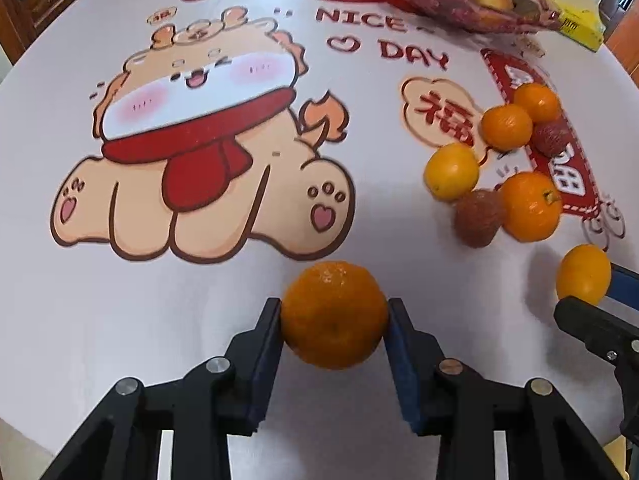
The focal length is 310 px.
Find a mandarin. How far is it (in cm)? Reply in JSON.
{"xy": [334, 315], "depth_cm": 10.1}
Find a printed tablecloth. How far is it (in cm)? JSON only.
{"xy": [78, 316], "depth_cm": 13.1}
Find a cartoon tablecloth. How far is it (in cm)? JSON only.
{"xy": [199, 129], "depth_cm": 18.8}
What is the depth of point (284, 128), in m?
0.193
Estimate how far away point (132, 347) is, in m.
0.131
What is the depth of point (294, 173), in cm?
18.0
